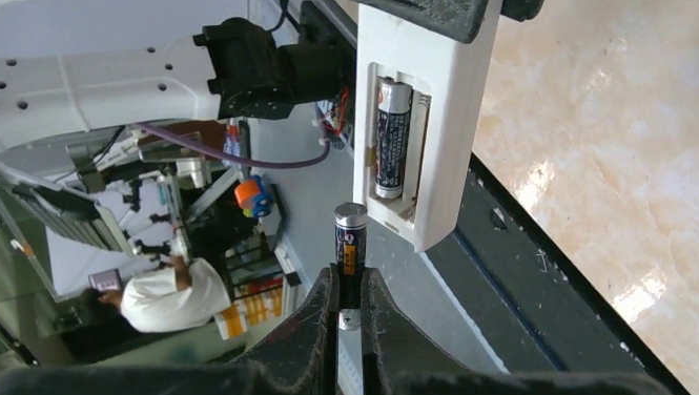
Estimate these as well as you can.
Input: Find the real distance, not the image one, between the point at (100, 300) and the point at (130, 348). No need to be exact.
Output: Roughly 131 centimetres.
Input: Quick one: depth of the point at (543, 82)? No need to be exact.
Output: Roughly 28 centimetres.
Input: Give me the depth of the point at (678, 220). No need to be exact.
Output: Roughly 23 centimetres.
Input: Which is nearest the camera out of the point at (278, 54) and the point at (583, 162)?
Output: The point at (583, 162).
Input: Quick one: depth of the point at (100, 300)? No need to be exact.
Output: Roughly 301 centimetres.
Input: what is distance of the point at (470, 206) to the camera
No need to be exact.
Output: Roughly 37 centimetres.
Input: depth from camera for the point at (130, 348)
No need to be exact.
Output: Roughly 408 centimetres.
